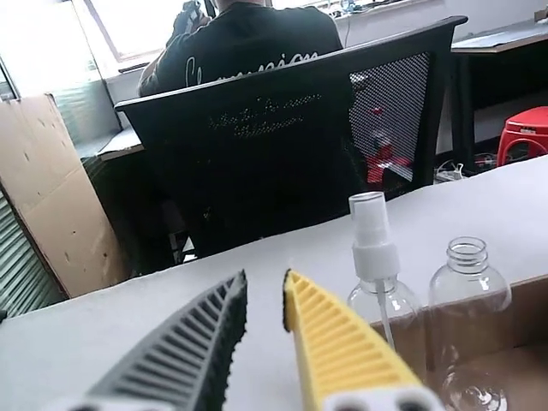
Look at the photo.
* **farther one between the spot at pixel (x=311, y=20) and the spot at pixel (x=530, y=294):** The spot at pixel (x=311, y=20).
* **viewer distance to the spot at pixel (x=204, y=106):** 51.8 centimetres.
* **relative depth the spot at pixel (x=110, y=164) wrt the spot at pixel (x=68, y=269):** 43.9 centimetres.
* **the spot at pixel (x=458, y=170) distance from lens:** 196.1 centimetres.
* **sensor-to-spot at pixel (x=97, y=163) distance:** 131.5 centimetres.
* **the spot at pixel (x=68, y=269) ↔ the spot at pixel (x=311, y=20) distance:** 82.2 centimetres.
